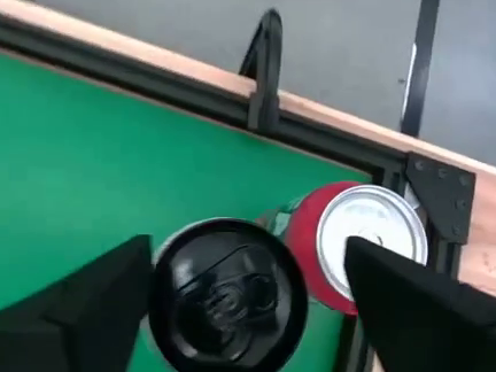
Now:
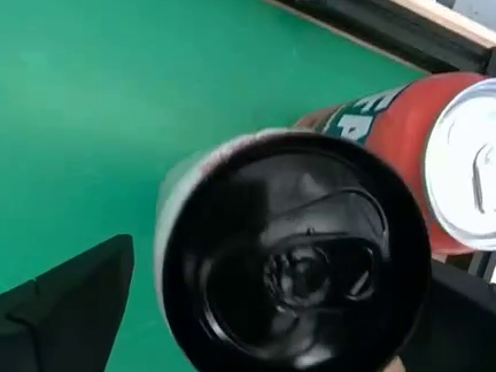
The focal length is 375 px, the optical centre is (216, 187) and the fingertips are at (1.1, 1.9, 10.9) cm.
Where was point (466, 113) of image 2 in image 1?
[348, 209]
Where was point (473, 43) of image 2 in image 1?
[394, 149]
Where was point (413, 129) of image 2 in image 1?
[309, 222]
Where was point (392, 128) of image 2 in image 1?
[298, 222]
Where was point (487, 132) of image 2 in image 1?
[363, 221]
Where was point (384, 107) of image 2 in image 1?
[296, 207]
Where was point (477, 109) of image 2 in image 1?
[356, 206]
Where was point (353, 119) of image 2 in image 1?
[282, 216]
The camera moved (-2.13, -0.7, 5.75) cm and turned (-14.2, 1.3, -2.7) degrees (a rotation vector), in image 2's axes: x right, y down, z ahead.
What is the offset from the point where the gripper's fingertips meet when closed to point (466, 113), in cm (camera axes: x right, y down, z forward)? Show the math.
Match in image 1: (348, 209)
Lens distortion: small
Without the rotation = (348, 209) rotated by (14.2, -1.3, 2.7) degrees = (341, 122)
Shift in x = 341 - 466 = -125 px
Pixels from centre = 341 - 216 = 125 px
Depth = (focal length * move right - pixels from centre * move ahead) / shift = (375 * (-2.13) - 125 * 5.75) / (-125) = (-798.75 - 718.75) / (-125) = -1517.5 / (-125) = 12.1 cm
Right of the camera ~ 8.2 cm
Down from the camera ~ -2.5 cm
From the fingertips = (right, down, depth) - fingertips = (8.2, -2.5, 12.1) - (1.1, 1.9, 10.9) = (7.1, -4.4, 1.2) cm
Would closing now pinch that exact spot? no
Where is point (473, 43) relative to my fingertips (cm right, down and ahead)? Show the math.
Match in image 1: (394, 149)
Lens distortion: small
Without the rotation = (394, 149) rotated by (14.2, -1.3, 2.7) degrees = (397, 61)
Shift in x = 397 - 473 = -76 px
Pixels from centre = 397 - 216 = 181 px
Depth = (focal length * move right - pixels from centre * move ahead) / shift = (375 * (-2.13) - 181 * 5.75) / (-76) = (-798.75 - 1040.75) / (-76) = -1839.5 / (-76) = 24.2 cm
Right of the camera ~ 16.8 cm
Down from the camera ~ -9.5 cm
From the fingertips = (right, down, depth) - fingertips = (16.8, -9.5, 24.2) - (1.1, 1.9, 10.9) = (15.7, -11.4, 13.3) cm
Would closing now pinch that exact spot? no
